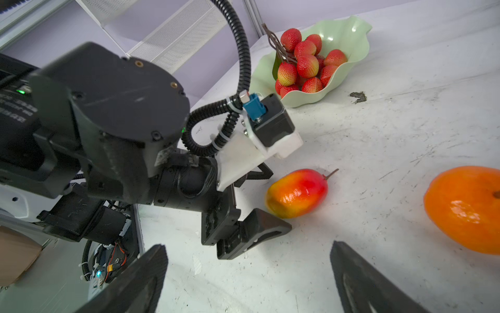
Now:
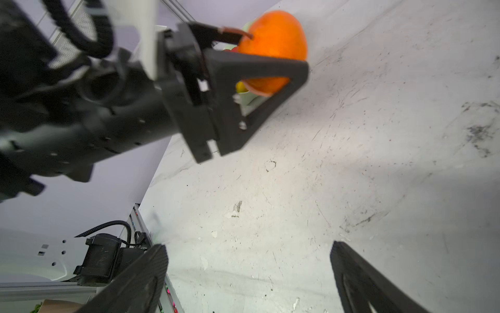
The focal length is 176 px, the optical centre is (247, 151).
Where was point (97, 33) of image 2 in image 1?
moved
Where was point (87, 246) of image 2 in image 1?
[67, 192]
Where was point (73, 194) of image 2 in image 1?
hidden
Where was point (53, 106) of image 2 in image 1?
moved
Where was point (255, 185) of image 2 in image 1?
hidden
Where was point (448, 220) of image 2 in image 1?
out of view
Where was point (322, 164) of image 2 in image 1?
[391, 214]
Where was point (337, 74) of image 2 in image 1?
[430, 114]
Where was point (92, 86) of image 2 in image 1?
moved
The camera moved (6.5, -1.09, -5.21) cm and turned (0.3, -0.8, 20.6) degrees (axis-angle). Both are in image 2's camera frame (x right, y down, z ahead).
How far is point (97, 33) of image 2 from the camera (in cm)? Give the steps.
In image 1: it moved, so can't triangulate
Depth ≈ 10.4 cm
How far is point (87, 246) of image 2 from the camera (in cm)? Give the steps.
In image 1: (67, 192)
Lens distortion: small
Without the rotation = (67, 192) rotated by (-0.3, 0.8, -20.6) degrees = (97, 252)
Parallax in x = 97 - 87 = 10 px
Pixels from centre = 97 - 247 = -150 px
Depth = (focal length * move right - pixels from centre * move ahead) / parallax = (176 * 6.5 - (-150) * (-5.21)) / 10 = (1144 - 781.5) / 10 = 362.5 / 10 = 36.2 cm
